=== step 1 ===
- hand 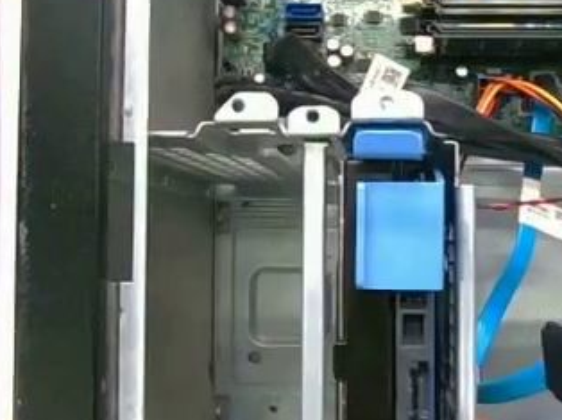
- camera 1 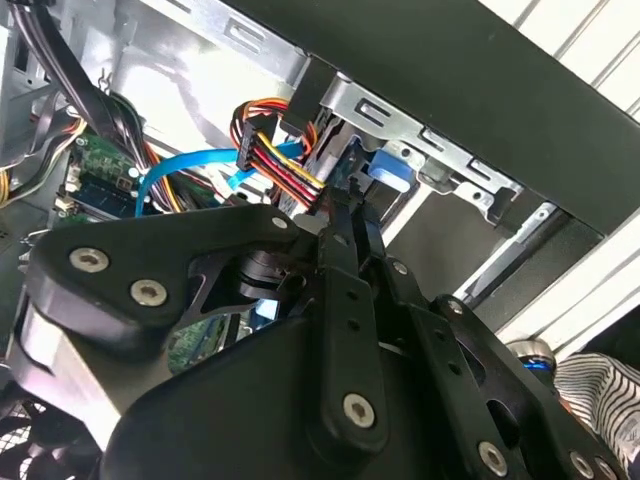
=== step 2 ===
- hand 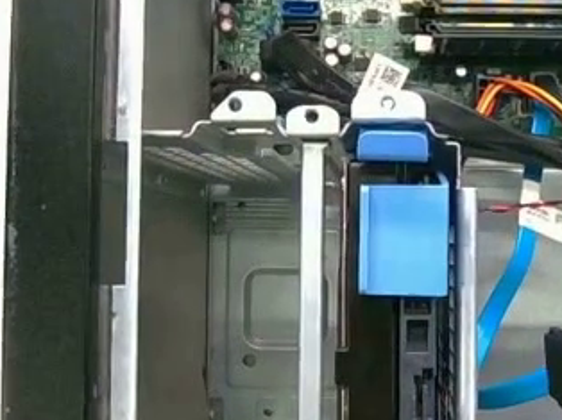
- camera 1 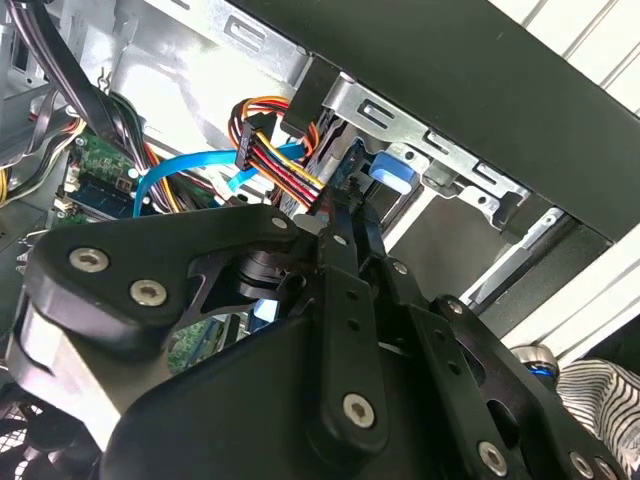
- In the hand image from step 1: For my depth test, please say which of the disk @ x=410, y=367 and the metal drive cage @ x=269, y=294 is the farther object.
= metal drive cage
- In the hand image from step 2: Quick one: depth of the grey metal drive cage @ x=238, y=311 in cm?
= 32.6
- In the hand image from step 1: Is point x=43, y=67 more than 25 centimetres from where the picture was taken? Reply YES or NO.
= NO
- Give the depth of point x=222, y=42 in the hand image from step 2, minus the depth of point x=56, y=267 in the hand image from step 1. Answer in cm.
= 15.3
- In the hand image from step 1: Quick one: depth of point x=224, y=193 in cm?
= 33.2
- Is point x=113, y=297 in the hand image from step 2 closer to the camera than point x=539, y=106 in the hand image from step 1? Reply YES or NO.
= YES
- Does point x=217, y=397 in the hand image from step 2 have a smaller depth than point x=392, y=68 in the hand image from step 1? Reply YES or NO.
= NO
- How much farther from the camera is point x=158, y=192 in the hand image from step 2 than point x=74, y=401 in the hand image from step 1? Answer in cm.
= 8.8
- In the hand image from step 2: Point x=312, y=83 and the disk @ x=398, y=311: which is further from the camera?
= point x=312, y=83
